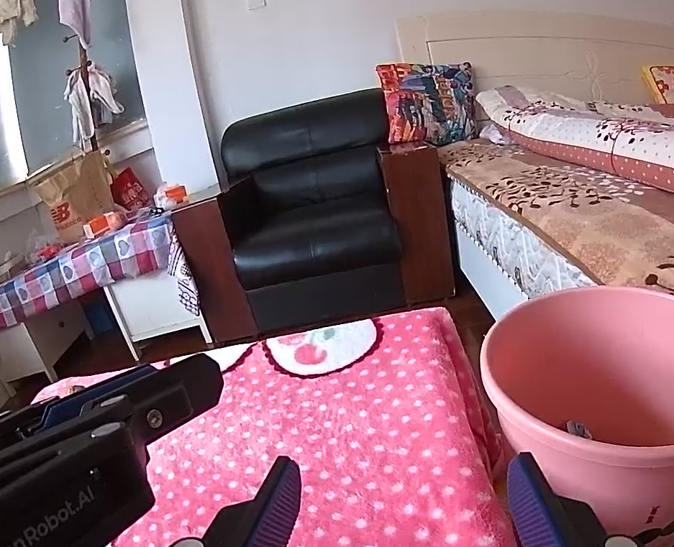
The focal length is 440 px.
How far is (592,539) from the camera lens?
0.065 metres

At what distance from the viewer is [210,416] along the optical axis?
1.246ft

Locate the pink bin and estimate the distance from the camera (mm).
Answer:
(620, 397), 371 mm

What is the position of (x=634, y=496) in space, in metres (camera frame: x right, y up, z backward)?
(0.182, -0.133, -0.202)

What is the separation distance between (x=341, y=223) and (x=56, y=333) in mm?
1502

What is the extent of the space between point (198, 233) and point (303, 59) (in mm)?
1014

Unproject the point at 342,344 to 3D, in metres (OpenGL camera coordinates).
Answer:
(0.005, -0.069, -0.427)

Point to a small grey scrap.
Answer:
(578,429)

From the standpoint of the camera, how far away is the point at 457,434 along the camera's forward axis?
10.80 inches

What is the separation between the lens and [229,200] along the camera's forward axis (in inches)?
60.24

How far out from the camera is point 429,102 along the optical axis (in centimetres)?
169.9

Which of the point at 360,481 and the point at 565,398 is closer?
the point at 360,481

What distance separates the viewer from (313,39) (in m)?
1.875

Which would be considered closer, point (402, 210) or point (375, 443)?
point (375, 443)

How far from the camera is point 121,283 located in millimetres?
1596

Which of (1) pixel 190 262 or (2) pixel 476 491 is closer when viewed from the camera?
(2) pixel 476 491

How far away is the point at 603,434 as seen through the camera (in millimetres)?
391

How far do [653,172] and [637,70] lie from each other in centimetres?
161.4

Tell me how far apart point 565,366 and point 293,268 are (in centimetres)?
115.4
